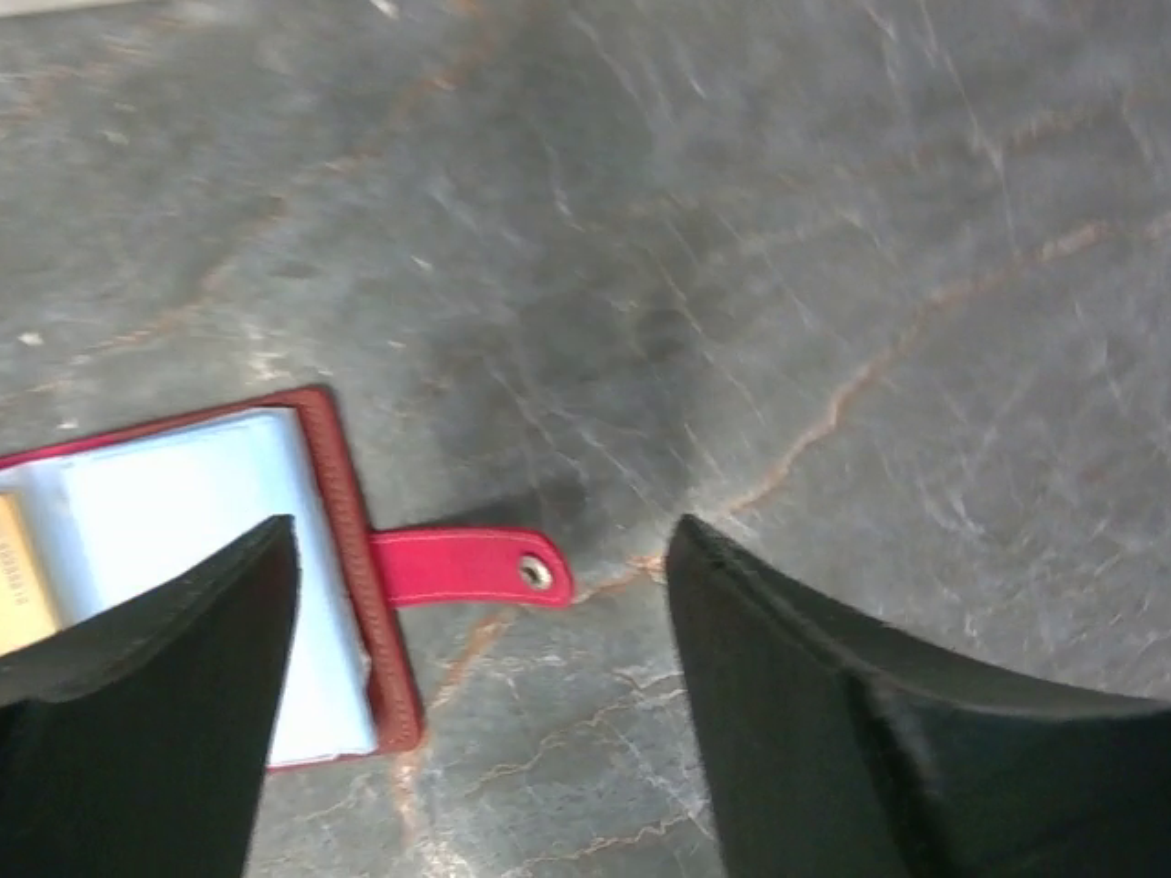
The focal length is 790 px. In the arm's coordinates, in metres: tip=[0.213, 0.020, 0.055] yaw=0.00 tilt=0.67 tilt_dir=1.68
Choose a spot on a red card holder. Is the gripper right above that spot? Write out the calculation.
Red card holder: at (427, 566)
Where the gripper would land: (502, 460)
Offset right in the image ≈ -0.020 m
Offset up in the image ≈ -0.029 m
Image right, in the arm's axes = (cos(yaw), sin(yaw)) = (cos(0.00), sin(0.00)) = (1.000, 0.000)
Image up, in the arm's axes = (-sin(yaw), cos(yaw)) = (0.000, 1.000)
Move = offset right × image right + offset up × image up = -0.020 × (1.000, 0.000) + (-0.029) × (0.000, 1.000) = (-0.020, -0.029) m
Goal = tip + move = (0.213, 0.020) + (-0.020, -0.029) = (0.193, -0.009) m
Distance to move = √((-0.020)² + (-0.029)²) = 0.035 m
Lined up (within 0.02 m)? 0.035 ≥ 0.02, so no
